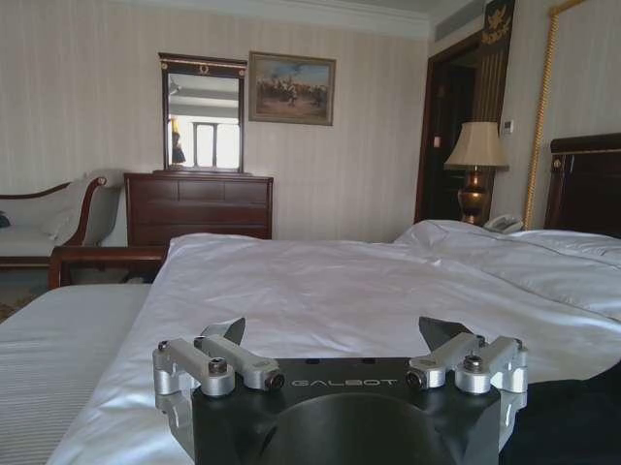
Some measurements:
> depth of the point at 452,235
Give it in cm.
Approximately 164.6 cm
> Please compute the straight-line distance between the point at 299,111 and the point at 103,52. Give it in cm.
Approximately 171.7 cm
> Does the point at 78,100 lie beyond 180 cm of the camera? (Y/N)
Y
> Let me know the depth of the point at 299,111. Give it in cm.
Approximately 359.0 cm
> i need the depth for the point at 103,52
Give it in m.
Approximately 3.167 m
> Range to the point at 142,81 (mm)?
Approximately 3268 mm
